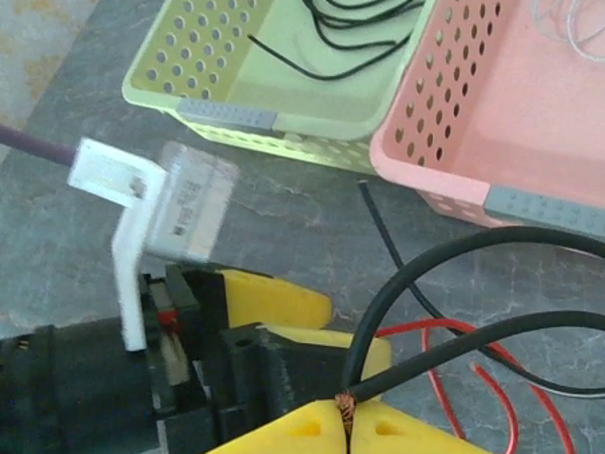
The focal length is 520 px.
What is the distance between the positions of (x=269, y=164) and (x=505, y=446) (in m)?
0.25

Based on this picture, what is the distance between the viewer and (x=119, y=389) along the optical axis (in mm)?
198

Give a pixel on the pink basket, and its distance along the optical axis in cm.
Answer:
(453,63), 29.0 cm

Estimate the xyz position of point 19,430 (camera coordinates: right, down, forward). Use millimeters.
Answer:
(-97, 70, 187)

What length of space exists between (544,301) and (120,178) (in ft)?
0.70

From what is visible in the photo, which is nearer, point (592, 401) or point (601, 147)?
point (592, 401)

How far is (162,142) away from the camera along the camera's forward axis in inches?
18.28

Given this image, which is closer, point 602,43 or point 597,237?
point 597,237

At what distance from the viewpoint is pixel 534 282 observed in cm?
27.1

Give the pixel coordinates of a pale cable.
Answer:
[588,48]

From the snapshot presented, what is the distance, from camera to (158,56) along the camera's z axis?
38.3cm

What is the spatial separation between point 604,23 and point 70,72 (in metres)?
0.51

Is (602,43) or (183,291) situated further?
(602,43)

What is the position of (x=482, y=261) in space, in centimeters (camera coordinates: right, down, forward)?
(10.3, 1.9, 28.9)

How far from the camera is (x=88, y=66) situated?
567mm

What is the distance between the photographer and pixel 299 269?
1.146 feet

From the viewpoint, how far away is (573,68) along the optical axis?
0.978ft

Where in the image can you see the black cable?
(521, 330)

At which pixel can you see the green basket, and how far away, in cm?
(200, 36), 40.7 cm

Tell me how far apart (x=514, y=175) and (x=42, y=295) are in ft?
1.31

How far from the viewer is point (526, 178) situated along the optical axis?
0.29 meters
